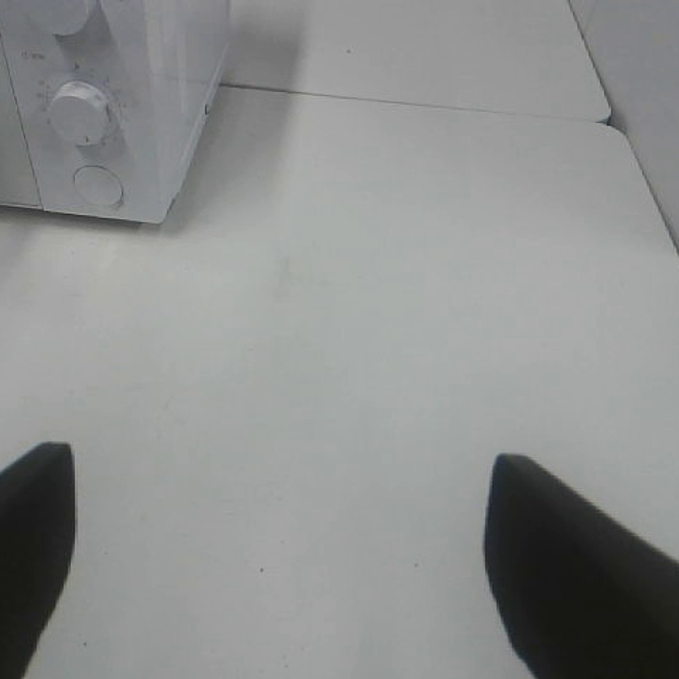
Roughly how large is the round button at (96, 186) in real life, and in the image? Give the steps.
True size ~ 3.4 cm
Edge pixels: (75, 186), (122, 186)
Size in the image = 122 - 75 = 47 px
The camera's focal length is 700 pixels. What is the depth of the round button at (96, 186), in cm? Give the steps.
Distance = focal length * true size / size in the image = 700 * 3.4 / 47 = 50.6 cm
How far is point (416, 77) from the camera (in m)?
0.724
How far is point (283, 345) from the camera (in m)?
0.463
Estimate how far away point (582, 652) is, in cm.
9.1
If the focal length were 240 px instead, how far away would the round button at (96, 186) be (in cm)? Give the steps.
Distance = focal length * true size / size in the image = 240 * 3.4 / 47 = 17.4 cm
